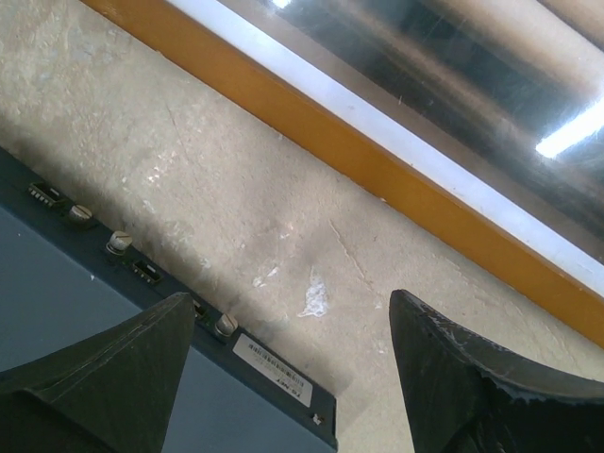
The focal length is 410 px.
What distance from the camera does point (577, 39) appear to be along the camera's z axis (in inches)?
7.00

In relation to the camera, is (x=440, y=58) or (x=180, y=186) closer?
(x=440, y=58)

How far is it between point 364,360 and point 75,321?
0.150m

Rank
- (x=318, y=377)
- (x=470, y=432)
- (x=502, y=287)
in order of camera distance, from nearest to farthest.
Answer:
(x=470, y=432) < (x=502, y=287) < (x=318, y=377)

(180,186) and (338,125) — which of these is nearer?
(338,125)

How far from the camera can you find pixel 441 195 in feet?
0.637

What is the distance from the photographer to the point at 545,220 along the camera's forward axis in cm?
20.0

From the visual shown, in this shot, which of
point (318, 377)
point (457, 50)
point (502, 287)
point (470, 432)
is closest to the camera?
point (470, 432)

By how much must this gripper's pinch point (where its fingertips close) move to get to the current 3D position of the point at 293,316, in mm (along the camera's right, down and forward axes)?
(-1, 24, 78)

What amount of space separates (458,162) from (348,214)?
60 mm

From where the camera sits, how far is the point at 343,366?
0.230m

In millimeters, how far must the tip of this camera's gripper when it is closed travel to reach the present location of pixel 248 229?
78

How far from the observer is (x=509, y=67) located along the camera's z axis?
7.28 inches

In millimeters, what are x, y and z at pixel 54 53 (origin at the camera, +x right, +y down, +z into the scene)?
(-125, -88, 207)

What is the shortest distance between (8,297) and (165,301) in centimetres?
11.4

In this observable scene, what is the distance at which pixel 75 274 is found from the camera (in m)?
0.185

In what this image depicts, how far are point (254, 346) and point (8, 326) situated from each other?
0.119 metres

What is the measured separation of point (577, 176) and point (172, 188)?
204 millimetres

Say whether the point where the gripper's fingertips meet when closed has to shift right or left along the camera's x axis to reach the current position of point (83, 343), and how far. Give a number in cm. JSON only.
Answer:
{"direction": "left", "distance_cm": 4.7}

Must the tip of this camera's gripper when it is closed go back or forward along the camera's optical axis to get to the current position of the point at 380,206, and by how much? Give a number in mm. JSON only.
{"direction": "forward", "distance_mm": 60}

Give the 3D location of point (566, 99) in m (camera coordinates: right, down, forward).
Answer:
(0.123, -0.059, 0.184)

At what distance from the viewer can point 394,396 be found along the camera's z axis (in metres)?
0.232

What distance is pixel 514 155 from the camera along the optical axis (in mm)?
194

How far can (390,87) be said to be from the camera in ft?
0.637

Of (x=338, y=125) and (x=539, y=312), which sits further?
(x=539, y=312)

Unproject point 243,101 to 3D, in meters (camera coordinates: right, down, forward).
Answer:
(-0.029, -0.061, 0.201)

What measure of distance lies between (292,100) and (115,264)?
11.6 centimetres
